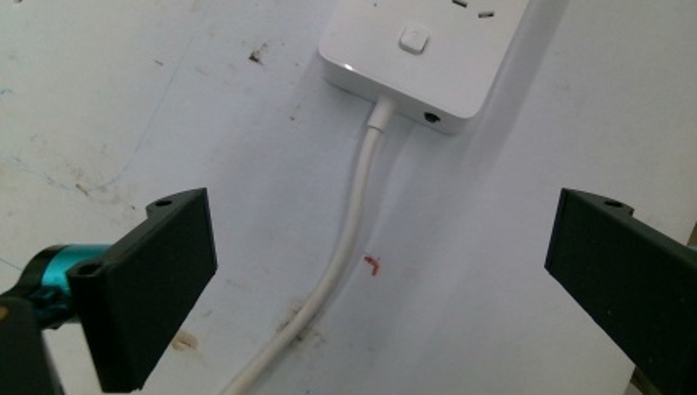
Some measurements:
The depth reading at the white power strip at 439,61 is 0.17 m.
